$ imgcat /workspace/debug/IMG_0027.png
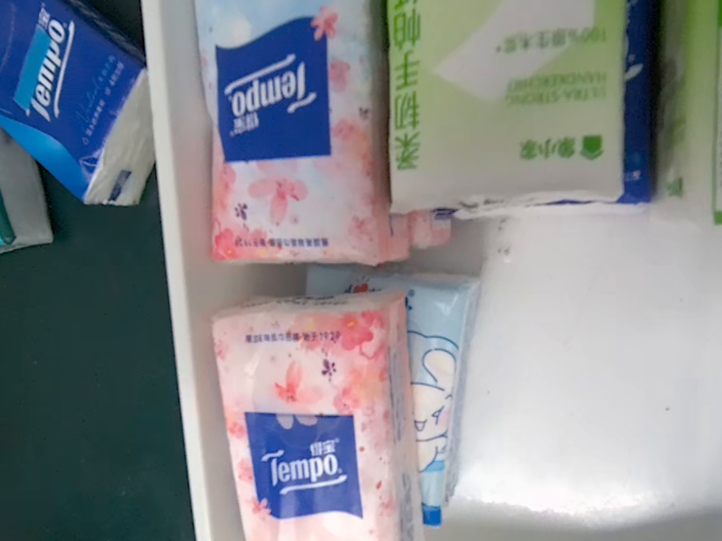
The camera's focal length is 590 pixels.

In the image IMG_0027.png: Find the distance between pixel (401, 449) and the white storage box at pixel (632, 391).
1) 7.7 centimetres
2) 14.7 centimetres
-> 1
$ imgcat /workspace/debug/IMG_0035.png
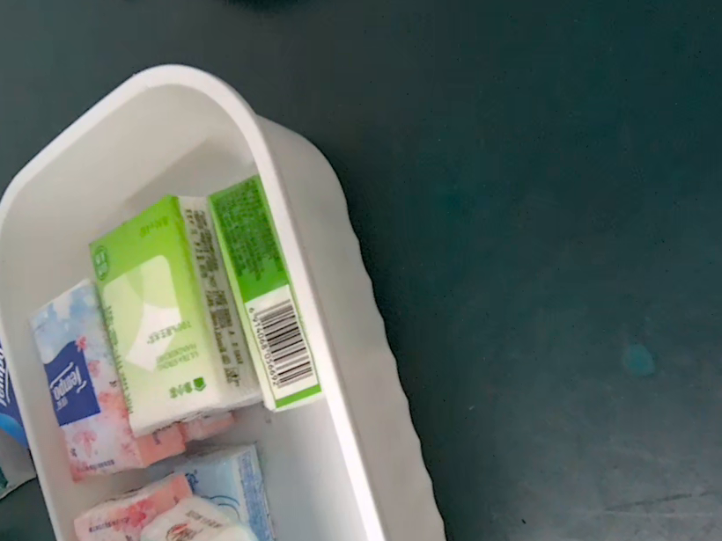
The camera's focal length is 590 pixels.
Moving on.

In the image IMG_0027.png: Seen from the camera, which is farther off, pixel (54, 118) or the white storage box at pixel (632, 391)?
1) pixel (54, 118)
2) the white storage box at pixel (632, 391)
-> 1
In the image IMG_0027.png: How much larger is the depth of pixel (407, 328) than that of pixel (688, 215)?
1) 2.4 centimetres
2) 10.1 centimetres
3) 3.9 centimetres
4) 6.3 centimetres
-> 3
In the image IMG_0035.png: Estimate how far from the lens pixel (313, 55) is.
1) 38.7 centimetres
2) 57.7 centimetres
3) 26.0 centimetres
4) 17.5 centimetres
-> 3
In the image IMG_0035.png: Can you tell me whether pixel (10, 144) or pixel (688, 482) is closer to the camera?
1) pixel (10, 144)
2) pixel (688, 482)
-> 2
